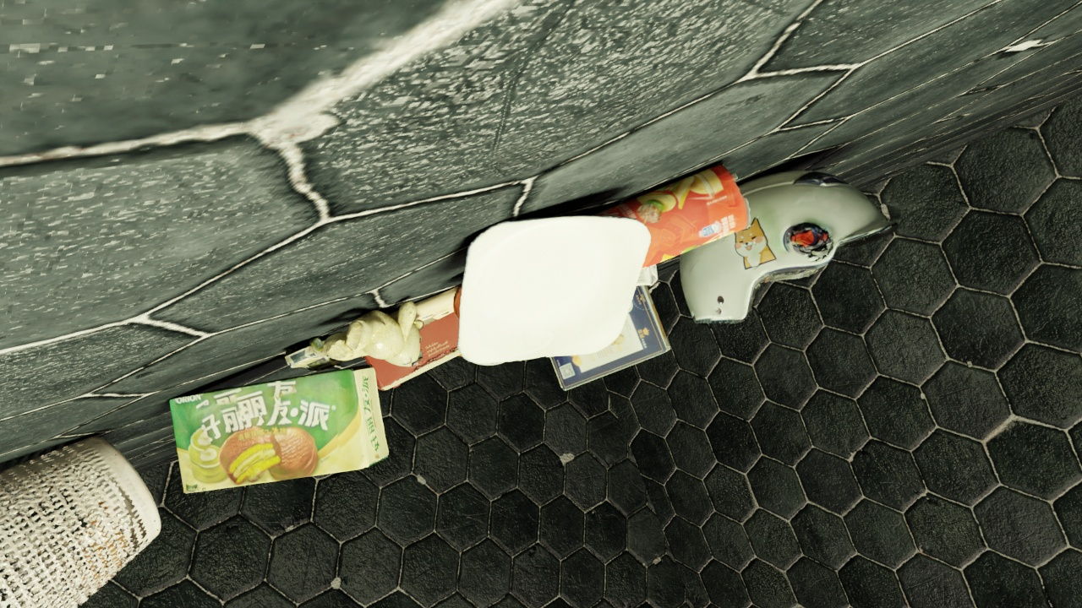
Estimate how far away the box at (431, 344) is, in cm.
109.5
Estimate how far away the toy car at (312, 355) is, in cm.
88.5
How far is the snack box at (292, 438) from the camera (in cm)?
90.4
